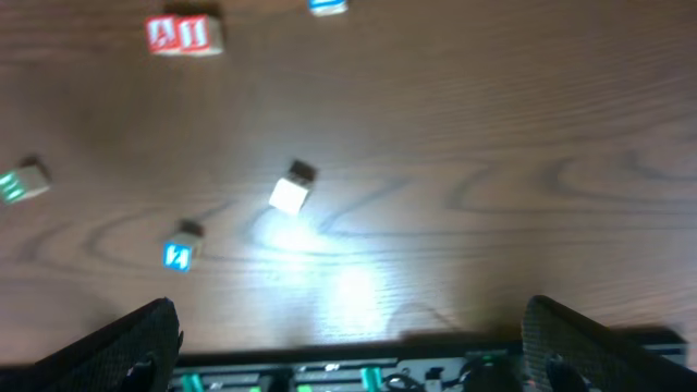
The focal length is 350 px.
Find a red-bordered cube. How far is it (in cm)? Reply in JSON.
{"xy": [160, 25], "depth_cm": 33.0}
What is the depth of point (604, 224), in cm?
36.1
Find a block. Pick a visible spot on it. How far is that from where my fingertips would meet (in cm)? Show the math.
Where the fingertips would meet: at (344, 324), depth: about 9.5 cm
Block: at (25, 181), depth: about 40.0 cm
Ahead = object depth - fingertip depth = 40.0 - 9.5 = 30.5 cm
Right of the fingertips: about -36.5 cm
Down from the fingertips: about -5.0 cm
Total distance = sqrt(ahead^2 + right^2 + down^2) = sqrt(30.5^2 + (-36.5)^2 + (-5.0)^2) = 47.8 cm
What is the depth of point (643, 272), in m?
0.369
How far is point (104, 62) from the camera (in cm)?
37.7
